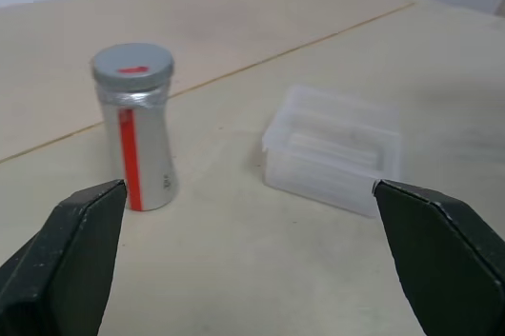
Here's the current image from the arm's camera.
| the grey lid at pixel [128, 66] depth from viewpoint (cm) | 22.5 |
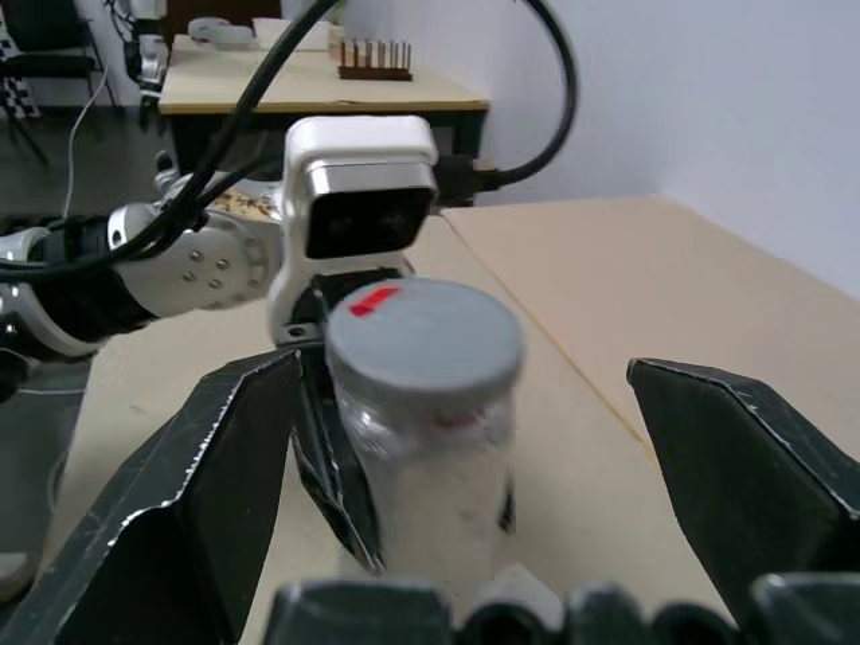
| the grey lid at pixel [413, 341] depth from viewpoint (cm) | 11.9 |
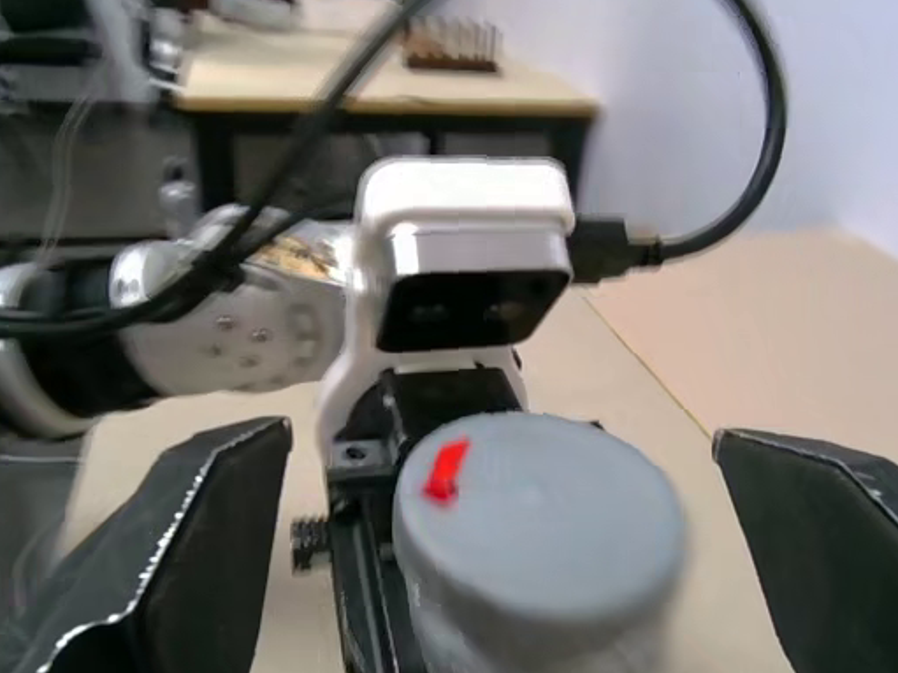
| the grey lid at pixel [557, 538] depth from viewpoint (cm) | 10.3 |
